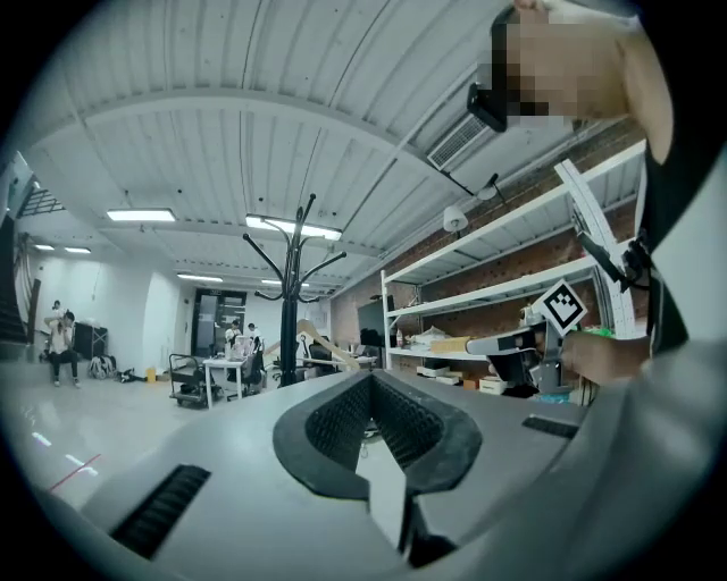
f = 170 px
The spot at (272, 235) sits 99.6 in from the camera.
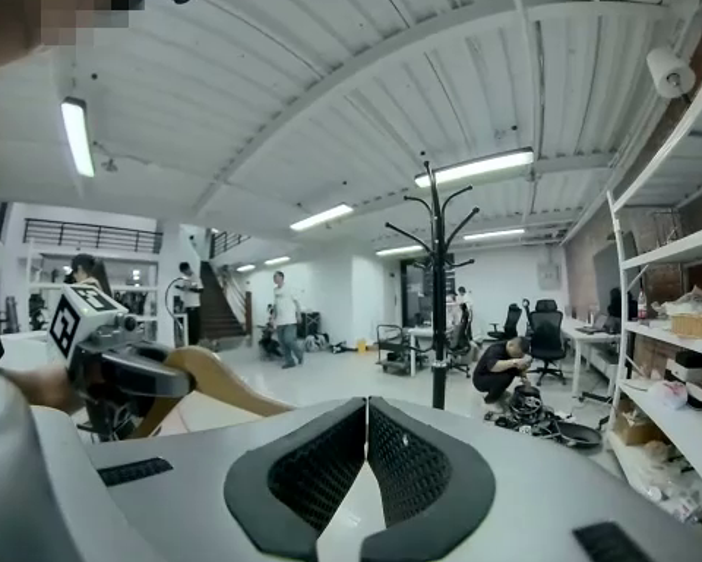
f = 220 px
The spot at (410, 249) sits 193.8 in from the camera.
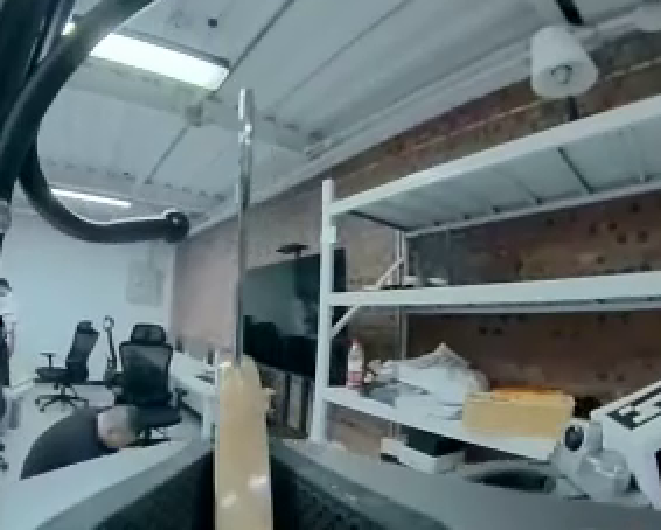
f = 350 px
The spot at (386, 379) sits 61.9 in from the camera.
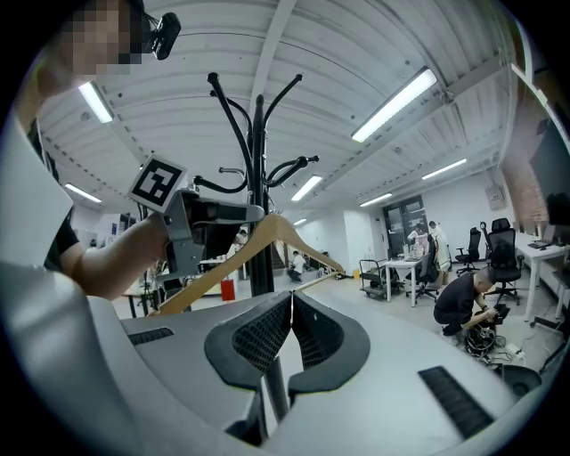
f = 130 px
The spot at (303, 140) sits 77.3 in from the camera.
